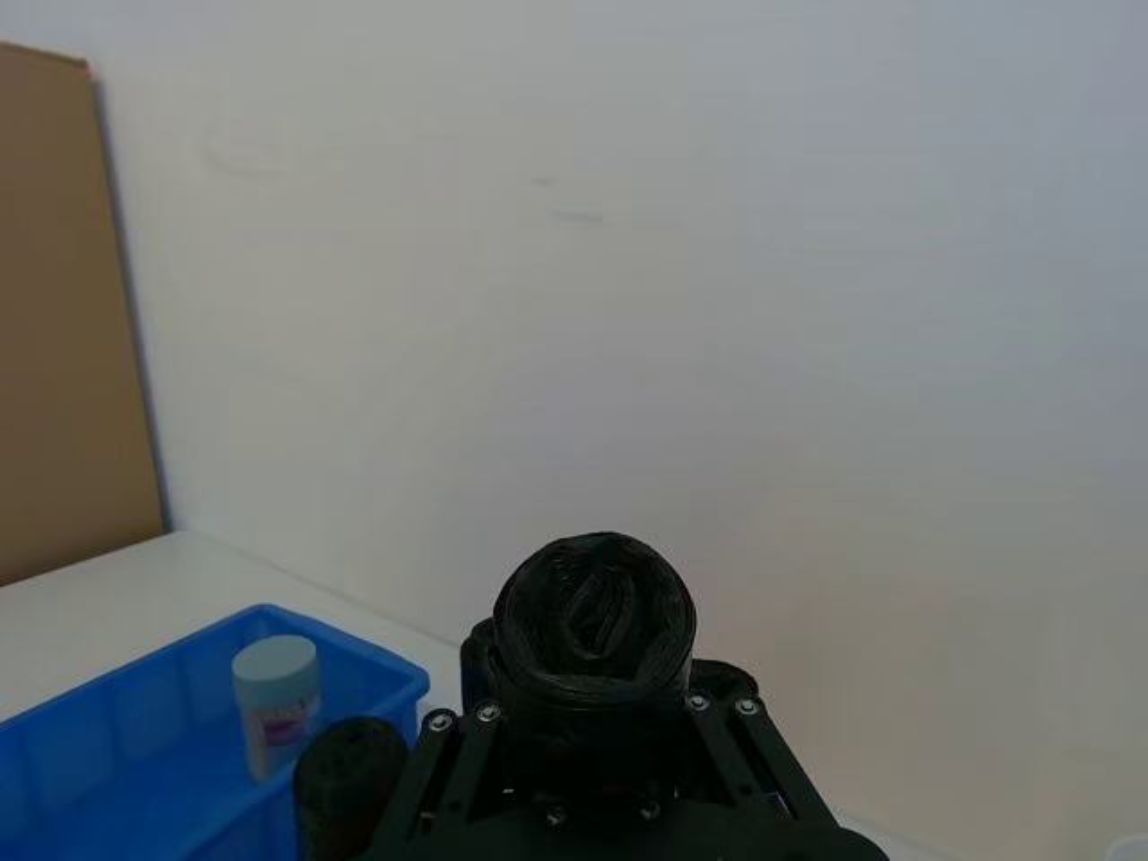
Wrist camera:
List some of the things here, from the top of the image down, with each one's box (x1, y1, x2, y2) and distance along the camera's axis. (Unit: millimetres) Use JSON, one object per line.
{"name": "brown cardboard box", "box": [0, 43, 161, 583], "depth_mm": 752}
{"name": "blue plastic bin", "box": [0, 604, 429, 861], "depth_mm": 456}
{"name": "white bottle", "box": [231, 635, 321, 780], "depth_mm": 419}
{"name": "black cylindrical object", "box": [292, 718, 407, 861], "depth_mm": 231}

